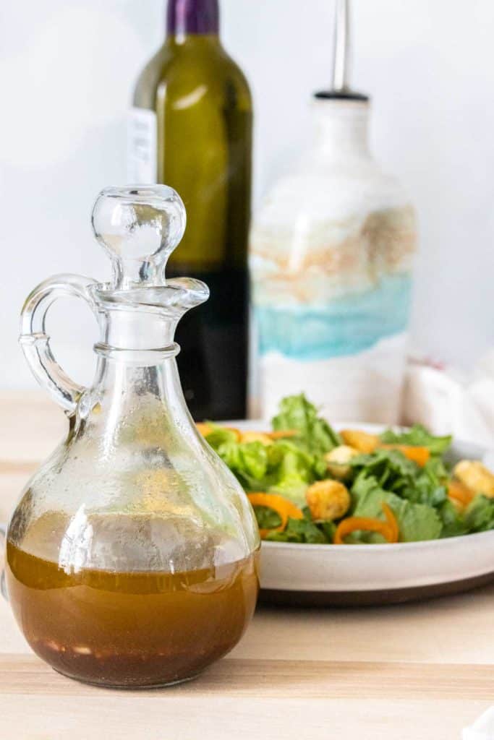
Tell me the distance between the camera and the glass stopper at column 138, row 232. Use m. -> About 0.624 m.
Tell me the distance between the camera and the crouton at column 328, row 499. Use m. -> About 0.746 m.
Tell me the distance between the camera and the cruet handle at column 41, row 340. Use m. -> About 0.648 m.
